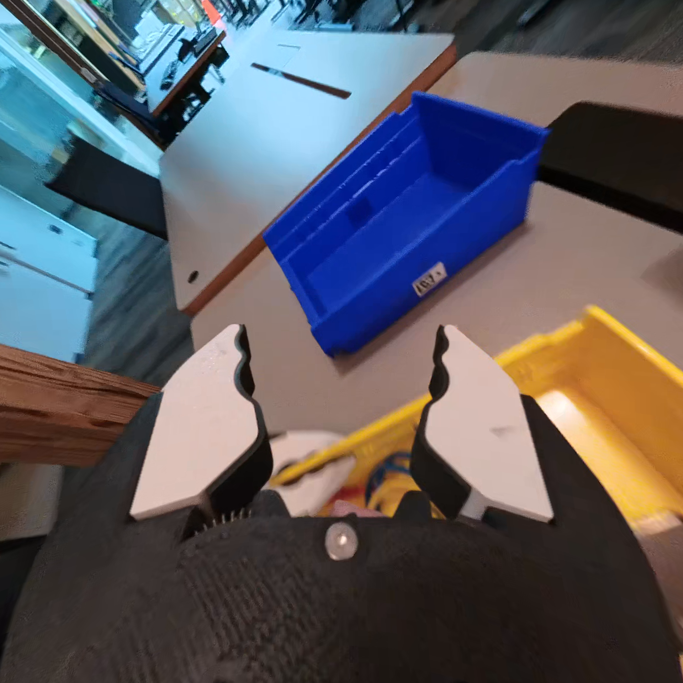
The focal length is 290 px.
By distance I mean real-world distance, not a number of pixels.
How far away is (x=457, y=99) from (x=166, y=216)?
90.9 centimetres

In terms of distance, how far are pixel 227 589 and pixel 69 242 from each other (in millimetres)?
5550

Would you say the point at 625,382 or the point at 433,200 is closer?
the point at 625,382

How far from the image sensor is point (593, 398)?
0.235m

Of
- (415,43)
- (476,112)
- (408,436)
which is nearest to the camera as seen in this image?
(408,436)

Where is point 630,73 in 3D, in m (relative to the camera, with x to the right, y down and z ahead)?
(0.347, -0.321, 0.343)

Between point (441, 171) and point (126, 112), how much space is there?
4158mm

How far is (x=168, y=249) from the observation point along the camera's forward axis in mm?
2972

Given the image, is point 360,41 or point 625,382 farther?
point 360,41

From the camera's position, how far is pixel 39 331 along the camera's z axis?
289.9cm

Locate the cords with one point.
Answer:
[388, 476]

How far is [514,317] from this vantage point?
30.1cm

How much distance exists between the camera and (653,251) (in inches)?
10.35

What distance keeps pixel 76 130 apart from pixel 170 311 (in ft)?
13.184

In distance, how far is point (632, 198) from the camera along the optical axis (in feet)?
0.956

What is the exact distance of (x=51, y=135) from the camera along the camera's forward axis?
13.119 ft

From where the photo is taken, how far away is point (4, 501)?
243.1 cm

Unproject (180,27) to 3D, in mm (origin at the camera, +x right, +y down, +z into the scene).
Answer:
(-1799, -3512, 3210)
